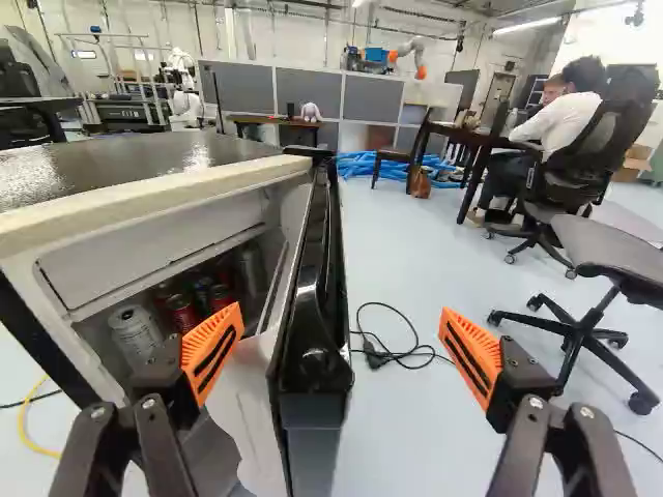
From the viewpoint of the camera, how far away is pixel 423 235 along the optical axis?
2083mm

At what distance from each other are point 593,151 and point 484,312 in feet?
3.90

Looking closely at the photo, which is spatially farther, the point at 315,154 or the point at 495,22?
the point at 495,22

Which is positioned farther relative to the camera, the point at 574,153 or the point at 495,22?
the point at 495,22

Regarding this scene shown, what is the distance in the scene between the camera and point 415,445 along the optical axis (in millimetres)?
790

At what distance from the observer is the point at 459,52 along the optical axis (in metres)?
6.92

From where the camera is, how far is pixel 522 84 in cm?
733.4

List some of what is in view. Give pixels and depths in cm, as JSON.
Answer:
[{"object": "pale can", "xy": [135, 332], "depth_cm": 41.7}]

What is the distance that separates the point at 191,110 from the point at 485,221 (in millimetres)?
3030

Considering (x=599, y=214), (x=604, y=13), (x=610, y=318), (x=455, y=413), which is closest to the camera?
(x=455, y=413)

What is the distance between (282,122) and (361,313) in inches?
101.51

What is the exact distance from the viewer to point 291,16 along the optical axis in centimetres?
588.0

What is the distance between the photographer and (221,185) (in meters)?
0.33

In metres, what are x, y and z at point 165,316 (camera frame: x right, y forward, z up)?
(-0.390, 0.538, -0.123)

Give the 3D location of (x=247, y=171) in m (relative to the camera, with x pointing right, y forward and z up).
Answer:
(-0.138, 0.355, 0.129)

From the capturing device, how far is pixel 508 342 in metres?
0.13

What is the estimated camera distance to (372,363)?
101.8 centimetres

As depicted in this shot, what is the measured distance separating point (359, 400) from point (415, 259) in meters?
1.10
